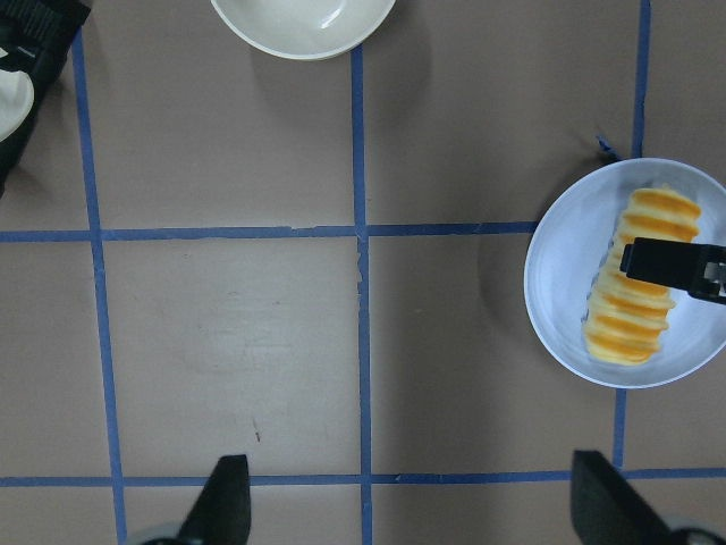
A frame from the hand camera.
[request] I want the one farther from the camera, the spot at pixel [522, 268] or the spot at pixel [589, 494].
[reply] The spot at pixel [522, 268].
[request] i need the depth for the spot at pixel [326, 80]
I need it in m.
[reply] 0.454 meters.
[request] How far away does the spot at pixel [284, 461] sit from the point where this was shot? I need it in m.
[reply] 0.508 meters.
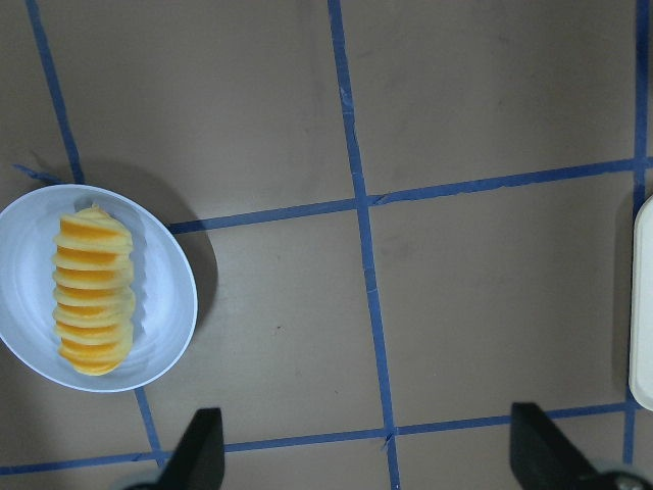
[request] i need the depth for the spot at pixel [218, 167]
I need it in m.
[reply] 0.415 meters.
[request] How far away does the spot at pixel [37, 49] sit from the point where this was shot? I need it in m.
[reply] 0.393 meters.
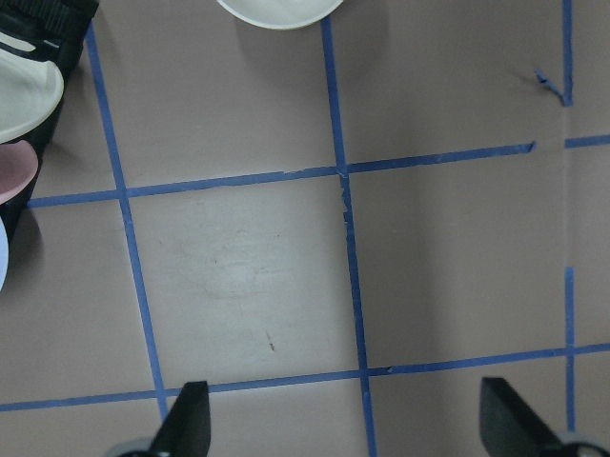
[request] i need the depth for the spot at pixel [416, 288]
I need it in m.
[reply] 0.500 meters.
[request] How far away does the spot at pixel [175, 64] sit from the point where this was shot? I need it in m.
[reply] 0.454 meters.
